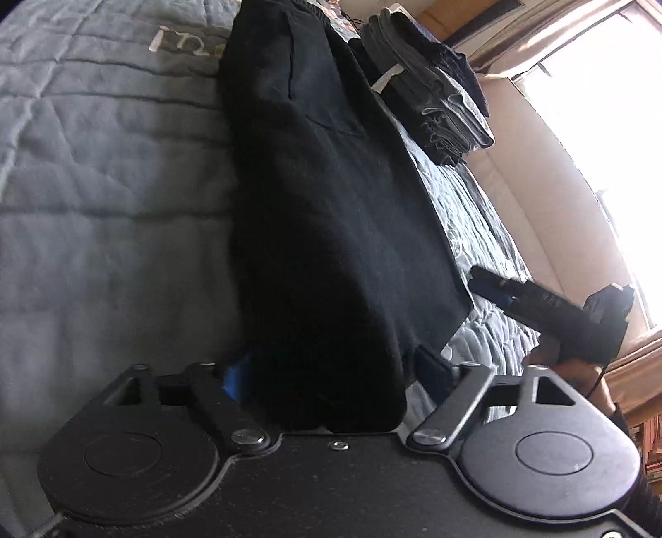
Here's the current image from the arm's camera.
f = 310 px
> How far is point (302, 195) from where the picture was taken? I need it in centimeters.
14.6
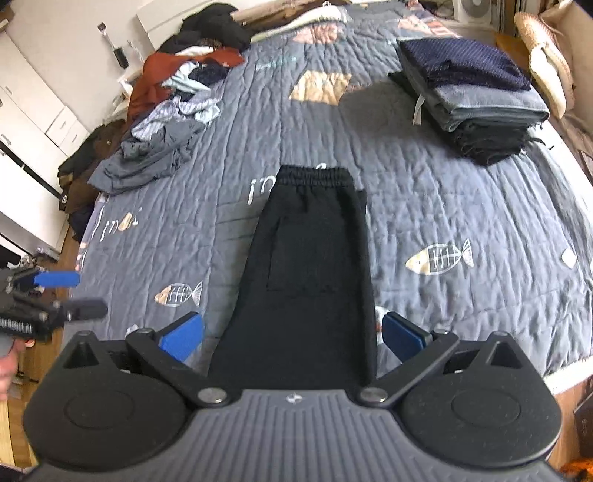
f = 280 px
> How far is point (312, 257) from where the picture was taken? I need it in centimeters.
49.4
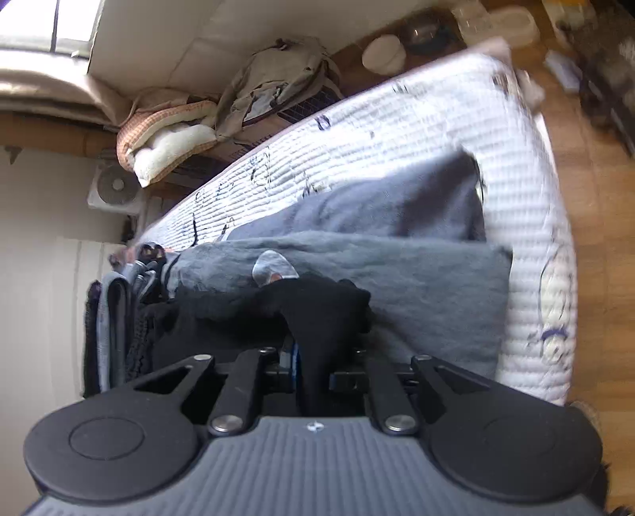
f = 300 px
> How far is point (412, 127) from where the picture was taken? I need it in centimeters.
21.8
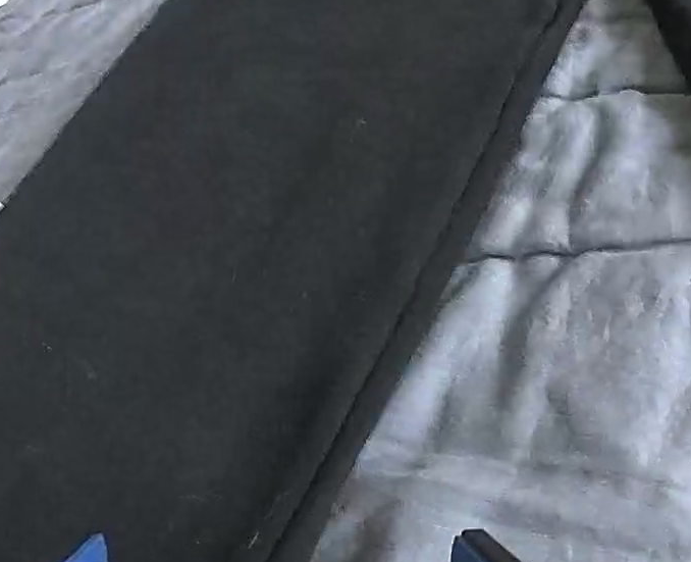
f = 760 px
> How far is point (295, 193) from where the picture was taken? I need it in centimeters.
31.5
